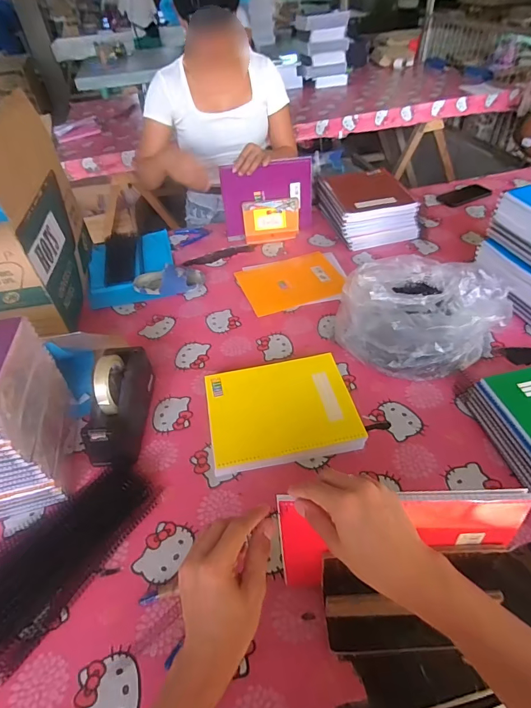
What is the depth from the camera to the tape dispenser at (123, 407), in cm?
71.0
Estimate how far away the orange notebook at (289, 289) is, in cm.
101.9
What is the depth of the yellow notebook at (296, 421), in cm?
72.1
